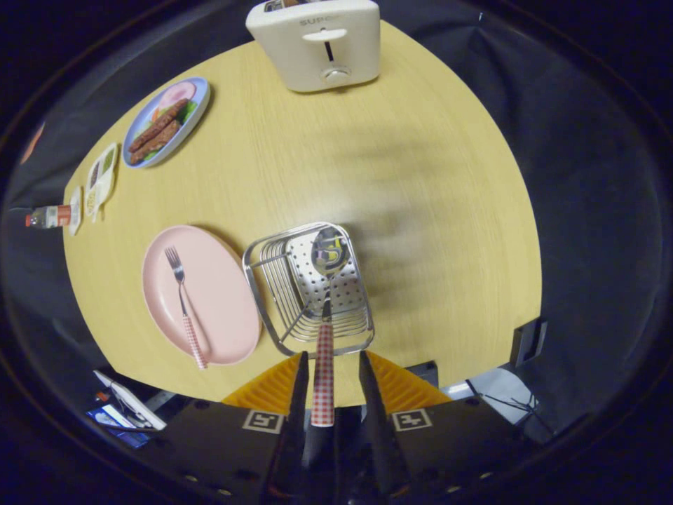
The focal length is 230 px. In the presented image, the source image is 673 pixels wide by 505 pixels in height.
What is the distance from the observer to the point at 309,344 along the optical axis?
25.9 centimetres

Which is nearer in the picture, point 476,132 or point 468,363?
point 476,132

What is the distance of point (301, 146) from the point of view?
0.23 metres

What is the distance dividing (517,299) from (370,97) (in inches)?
14.31

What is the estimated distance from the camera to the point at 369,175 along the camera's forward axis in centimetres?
23.2

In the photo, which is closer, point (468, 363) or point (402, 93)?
point (402, 93)

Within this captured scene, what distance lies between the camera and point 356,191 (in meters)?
0.23

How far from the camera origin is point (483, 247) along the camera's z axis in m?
0.23

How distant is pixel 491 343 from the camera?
0.24 m

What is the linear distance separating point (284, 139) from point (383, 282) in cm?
22.3

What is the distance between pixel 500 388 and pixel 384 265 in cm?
206.3

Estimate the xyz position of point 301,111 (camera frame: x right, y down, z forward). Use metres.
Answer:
(-0.045, -0.203, 0.226)

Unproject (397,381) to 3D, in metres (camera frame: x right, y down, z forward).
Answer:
(0.032, 0.077, 0.096)

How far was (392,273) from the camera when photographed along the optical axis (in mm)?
241

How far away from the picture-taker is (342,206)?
23.8cm

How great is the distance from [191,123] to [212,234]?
0.638 ft
